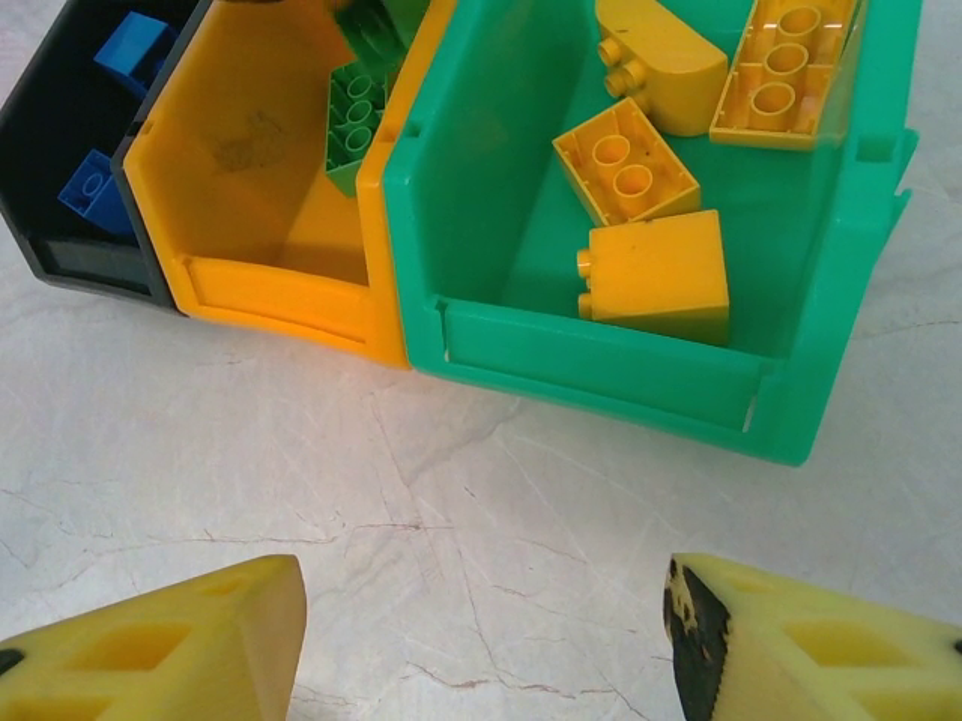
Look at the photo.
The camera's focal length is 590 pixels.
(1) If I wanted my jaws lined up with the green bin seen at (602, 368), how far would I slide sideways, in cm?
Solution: Probably 3.4 cm to the right.
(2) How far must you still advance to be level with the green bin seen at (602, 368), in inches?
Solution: Looks like 3.2 in.
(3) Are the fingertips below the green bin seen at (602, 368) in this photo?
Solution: Yes.
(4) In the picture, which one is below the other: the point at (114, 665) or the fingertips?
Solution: The point at (114, 665) appears below the fingertips in the picture.
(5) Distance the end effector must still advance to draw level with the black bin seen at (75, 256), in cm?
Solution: The black bin seen at (75, 256): 21.5 cm.
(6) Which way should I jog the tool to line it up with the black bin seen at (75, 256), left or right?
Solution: left
